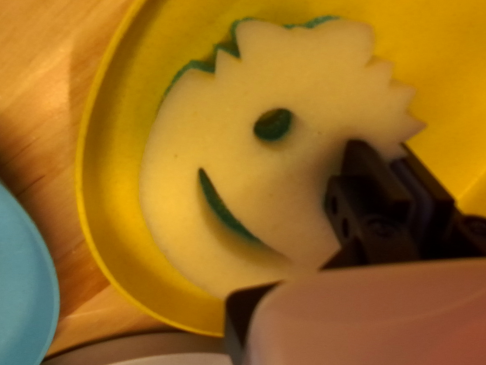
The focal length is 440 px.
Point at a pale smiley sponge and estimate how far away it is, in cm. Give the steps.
Location: (282, 67)
Edges: (181, 272), (355, 21)
Size in the image = √((355 - 181)² + (272 - 21)²) = 305 px
Real size ≈ 10.5 cm
Depth = focal length · real size / size in the image = 440 · 10.5 / 305 = 15.1 cm
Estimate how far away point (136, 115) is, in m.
0.174
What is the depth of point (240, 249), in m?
0.167
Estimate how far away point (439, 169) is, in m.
0.246
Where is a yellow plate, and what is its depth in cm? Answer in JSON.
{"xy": [482, 22], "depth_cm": 19.3}
